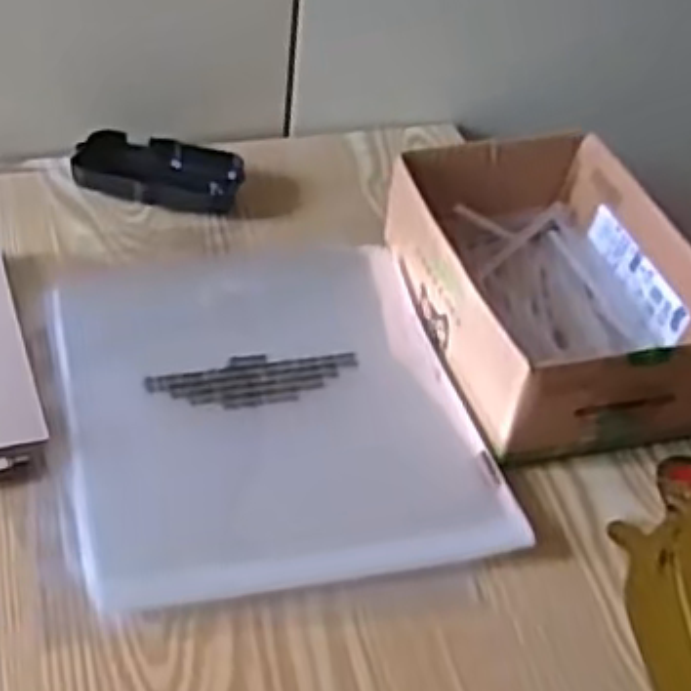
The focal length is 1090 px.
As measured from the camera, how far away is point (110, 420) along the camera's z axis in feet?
1.83

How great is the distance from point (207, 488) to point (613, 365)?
0.668 ft

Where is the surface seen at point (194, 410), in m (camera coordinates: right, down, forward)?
(-0.080, 0.034, 0.572)

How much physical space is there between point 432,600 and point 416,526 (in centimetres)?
3.9

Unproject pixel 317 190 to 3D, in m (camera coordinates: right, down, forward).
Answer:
(-0.020, -0.105, 0.739)

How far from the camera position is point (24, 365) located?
1.877 ft

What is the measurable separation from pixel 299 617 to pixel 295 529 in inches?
1.86

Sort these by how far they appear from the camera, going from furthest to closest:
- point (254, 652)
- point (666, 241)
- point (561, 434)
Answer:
point (666, 241), point (561, 434), point (254, 652)

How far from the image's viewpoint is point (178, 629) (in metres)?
0.49

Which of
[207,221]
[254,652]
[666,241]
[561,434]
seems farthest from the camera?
[207,221]

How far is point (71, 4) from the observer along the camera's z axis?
750mm

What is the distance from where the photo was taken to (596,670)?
50.6cm

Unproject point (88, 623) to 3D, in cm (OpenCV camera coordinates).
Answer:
(-11.4, 12.2, 48.4)

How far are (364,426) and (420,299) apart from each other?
95 mm

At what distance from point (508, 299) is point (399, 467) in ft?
0.45

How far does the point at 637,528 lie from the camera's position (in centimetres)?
56.2

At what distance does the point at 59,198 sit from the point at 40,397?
191 mm

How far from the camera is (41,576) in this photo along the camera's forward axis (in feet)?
1.63

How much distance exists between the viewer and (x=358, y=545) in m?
0.54

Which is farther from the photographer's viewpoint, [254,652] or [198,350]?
[198,350]

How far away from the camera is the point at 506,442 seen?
56.2 cm
